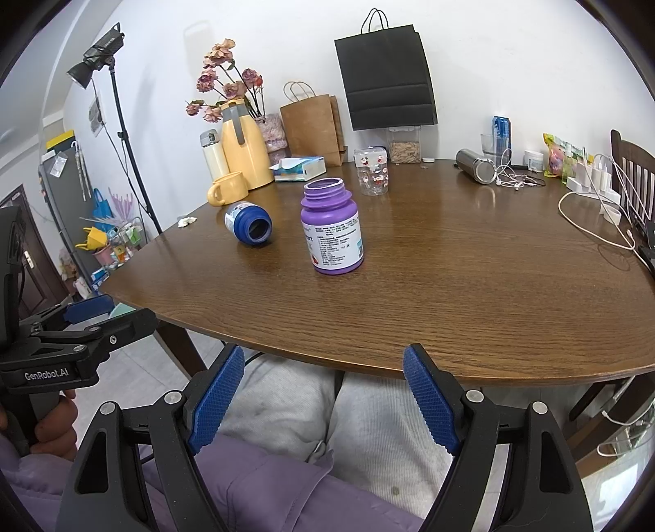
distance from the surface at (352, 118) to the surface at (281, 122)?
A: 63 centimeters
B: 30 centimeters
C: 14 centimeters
B

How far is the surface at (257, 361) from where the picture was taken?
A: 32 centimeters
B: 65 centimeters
A

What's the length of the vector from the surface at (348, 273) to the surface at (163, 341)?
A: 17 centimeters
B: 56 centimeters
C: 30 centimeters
B

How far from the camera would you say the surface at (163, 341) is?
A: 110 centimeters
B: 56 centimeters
B

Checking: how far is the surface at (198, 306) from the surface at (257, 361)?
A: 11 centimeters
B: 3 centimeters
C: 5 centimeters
A

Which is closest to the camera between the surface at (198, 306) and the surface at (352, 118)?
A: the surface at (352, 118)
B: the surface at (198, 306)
B

